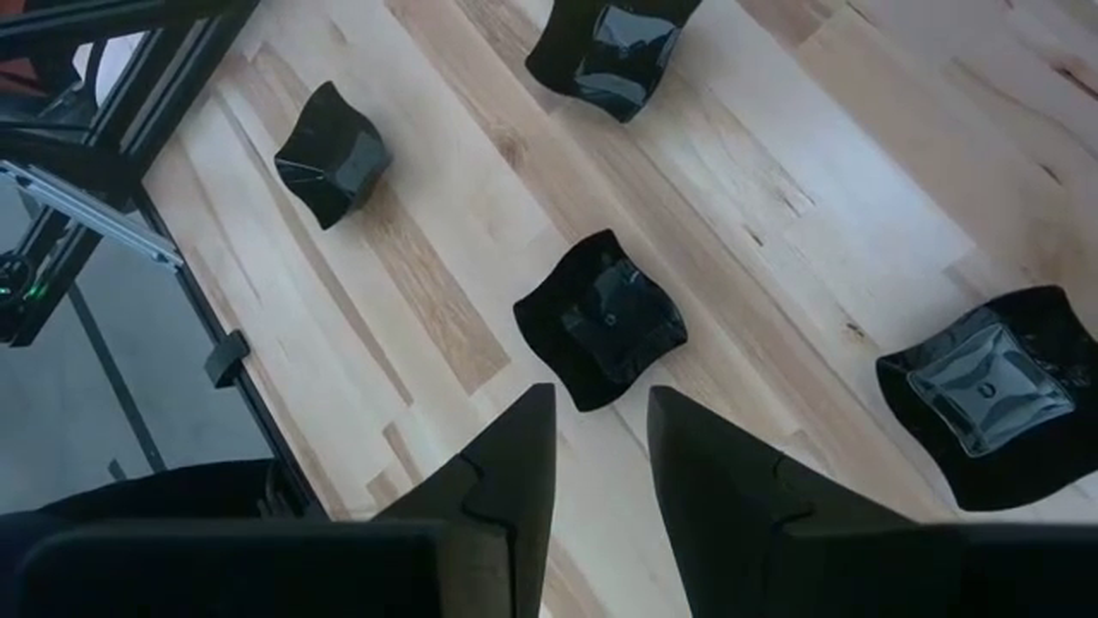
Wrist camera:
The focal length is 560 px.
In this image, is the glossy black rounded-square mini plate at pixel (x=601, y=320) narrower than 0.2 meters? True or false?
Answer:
True
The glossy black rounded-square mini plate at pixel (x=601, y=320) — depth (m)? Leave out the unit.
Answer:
0.364
